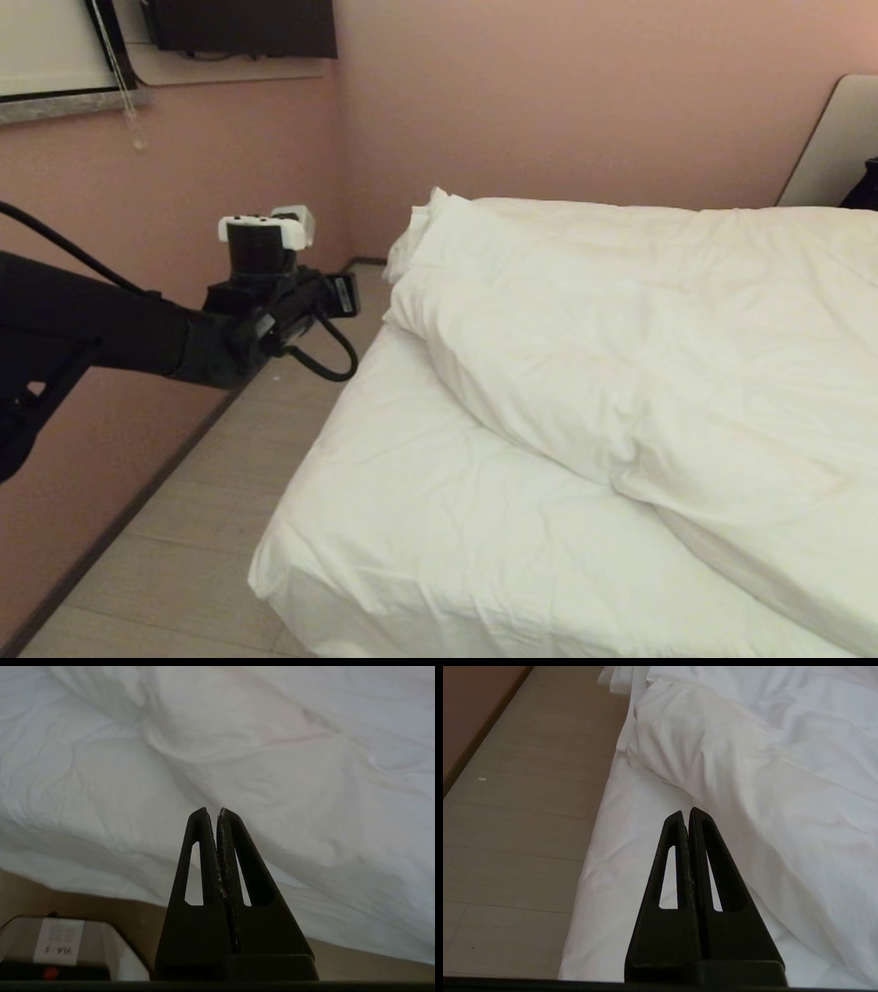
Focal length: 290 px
Is the duvet at pixel (x=221, y=757) nearer to the camera than point (x=80, y=907), or the other way round?
The duvet at pixel (x=221, y=757).

Point (x=286, y=828) from the duvet at pixel (x=221, y=757), distance?
12.7 cm.

Does the gap between the lens and point (x=179, y=747) exceed 61 cm? True or false?
False.

Distance of point (x=240, y=800) from the lens?
39.3 cm.

Find the distance between point (x=425, y=762) and the camera.
42.9 cm.

